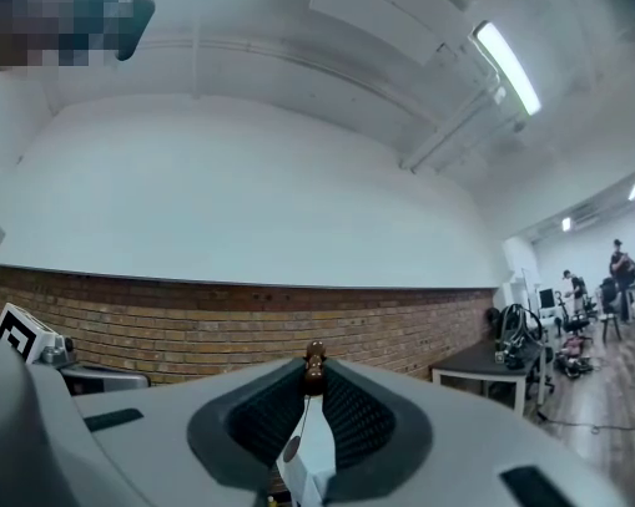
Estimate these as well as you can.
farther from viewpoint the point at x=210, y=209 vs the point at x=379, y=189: point at x=379, y=189
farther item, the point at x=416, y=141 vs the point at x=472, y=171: point at x=472, y=171
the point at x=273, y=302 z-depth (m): 1.07
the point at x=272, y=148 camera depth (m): 1.32
